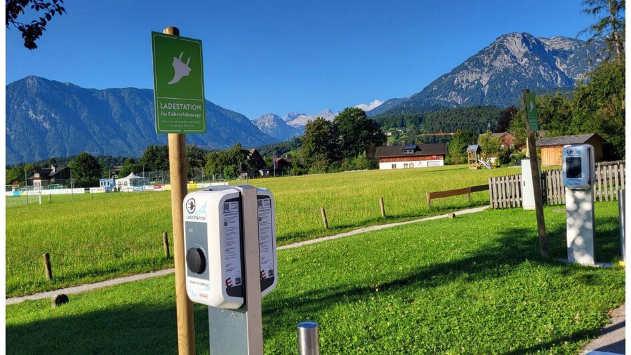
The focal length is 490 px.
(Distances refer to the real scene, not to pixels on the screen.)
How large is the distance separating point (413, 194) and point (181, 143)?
2618 cm

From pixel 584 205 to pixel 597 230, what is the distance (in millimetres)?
3593

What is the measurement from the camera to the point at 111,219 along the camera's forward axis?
2744cm

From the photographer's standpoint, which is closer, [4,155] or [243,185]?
[243,185]

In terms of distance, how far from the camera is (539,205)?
332 inches

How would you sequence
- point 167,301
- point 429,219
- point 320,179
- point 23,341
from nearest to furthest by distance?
point 23,341
point 167,301
point 429,219
point 320,179

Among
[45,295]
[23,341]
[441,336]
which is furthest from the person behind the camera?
[45,295]

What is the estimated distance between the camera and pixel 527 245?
918cm

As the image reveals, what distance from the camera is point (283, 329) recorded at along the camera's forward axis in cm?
559

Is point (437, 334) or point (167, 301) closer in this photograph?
point (437, 334)

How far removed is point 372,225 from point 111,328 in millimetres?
11883

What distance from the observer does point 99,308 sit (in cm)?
777

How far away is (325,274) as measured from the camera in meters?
8.36

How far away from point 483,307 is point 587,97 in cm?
3761

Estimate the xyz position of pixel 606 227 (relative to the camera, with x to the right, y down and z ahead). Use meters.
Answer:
(6.35, 1.10, 10.80)

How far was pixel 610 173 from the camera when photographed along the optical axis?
56.6ft

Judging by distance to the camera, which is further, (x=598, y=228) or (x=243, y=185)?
(x=598, y=228)

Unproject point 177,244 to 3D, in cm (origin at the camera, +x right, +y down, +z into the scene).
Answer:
(-100, 49, 359)

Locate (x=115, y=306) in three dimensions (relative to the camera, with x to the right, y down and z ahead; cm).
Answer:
(-316, 204, 780)

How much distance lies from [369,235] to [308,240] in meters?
2.55

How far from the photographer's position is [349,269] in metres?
8.48

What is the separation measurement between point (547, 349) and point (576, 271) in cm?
307

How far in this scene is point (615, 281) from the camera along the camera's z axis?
6.69 m
